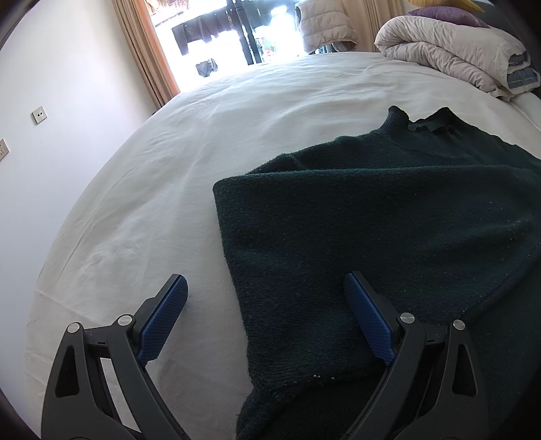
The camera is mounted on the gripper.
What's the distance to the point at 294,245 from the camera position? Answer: Estimated at 12 cm.
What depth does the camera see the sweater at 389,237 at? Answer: 11 cm or so.
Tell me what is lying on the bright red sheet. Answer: The sheet is white; a dark garment lies on it.
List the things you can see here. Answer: A dark garment, a white sheet, two gripper fingers, bundled bedding, curtains, a window and wall sockets.
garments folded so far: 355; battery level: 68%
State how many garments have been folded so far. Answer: 355 garments have been folded so far.
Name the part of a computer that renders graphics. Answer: The graphics processor, or GPU.
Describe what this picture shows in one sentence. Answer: A gripper with two dark, blue-padded fingers is at a dark garment, partly folded on a white-covered surface like a bed, with a bright window and bundled bedding behind it.
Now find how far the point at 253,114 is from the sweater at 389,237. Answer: Estimated: 29 cm.
